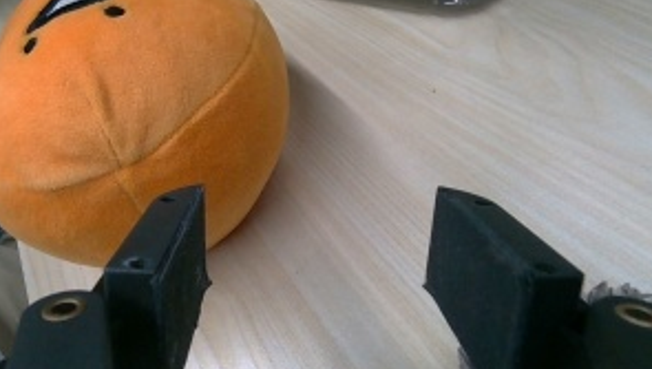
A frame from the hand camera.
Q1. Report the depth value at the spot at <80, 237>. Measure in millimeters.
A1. Approx. 141 mm.

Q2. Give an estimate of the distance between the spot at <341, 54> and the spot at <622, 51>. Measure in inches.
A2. Approx. 4.7 in.

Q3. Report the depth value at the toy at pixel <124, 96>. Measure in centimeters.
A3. Approx. 13.1 cm.

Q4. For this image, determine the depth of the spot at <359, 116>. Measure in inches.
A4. Approx. 8.8 in.

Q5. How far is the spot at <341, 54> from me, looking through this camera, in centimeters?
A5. Approx. 25.2 cm.

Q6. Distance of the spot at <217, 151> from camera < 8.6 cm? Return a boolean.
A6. False

